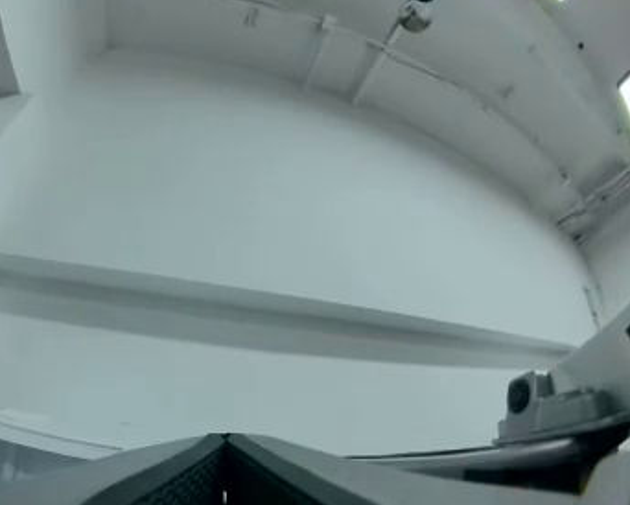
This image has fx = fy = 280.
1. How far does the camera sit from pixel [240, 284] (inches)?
33.0 in.
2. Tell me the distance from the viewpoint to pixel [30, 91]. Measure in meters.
0.712 m.
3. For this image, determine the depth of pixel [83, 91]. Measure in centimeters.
103.8 cm.
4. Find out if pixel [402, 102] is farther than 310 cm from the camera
No.
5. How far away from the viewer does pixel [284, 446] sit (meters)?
0.083 m.
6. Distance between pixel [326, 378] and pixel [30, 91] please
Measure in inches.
67.4 in.
